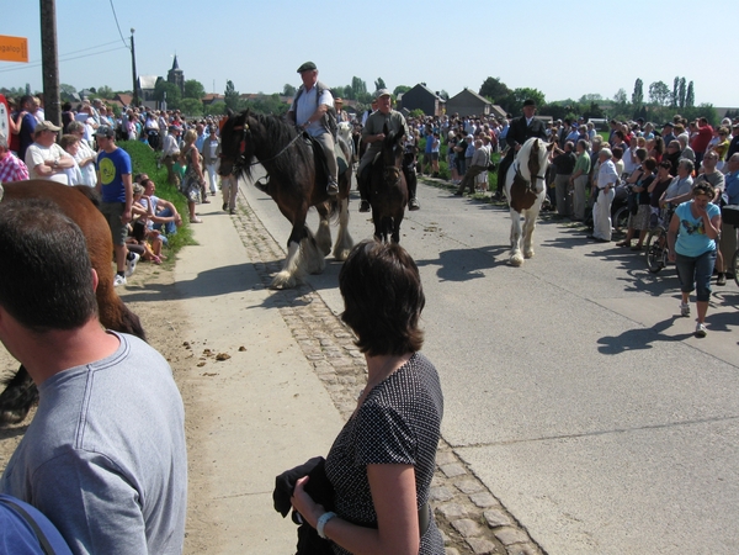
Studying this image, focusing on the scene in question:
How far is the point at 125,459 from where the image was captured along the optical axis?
148cm

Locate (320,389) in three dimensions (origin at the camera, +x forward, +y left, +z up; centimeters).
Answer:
(588, 43, -98)

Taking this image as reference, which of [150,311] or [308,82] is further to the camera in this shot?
[308,82]

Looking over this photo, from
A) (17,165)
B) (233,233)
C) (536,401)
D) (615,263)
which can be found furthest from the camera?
(233,233)

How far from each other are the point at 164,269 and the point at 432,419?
30.9 ft

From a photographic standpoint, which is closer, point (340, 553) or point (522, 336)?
point (340, 553)

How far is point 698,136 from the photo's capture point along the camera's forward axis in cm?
1695

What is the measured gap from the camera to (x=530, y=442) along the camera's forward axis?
495cm

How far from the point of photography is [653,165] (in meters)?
12.8

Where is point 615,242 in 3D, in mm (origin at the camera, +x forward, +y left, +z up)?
(13719, -5043, 720)

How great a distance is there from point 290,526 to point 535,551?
1.40 metres

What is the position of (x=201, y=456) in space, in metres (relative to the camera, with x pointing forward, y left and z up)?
(4.66, 1.17, -1.25)

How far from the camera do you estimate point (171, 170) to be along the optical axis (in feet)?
61.9

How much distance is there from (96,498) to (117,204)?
27.1 ft

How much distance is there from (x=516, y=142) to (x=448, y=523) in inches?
388

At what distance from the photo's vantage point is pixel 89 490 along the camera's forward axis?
54.9 inches

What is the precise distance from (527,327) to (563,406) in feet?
7.72

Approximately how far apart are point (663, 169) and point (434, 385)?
1163cm

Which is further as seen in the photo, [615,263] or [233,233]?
[233,233]

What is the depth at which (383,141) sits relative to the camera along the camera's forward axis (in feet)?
34.4

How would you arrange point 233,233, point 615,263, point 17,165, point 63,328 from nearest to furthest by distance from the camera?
point 63,328 < point 17,165 < point 615,263 < point 233,233

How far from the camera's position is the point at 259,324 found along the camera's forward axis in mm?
7832

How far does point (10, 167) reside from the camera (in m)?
7.47
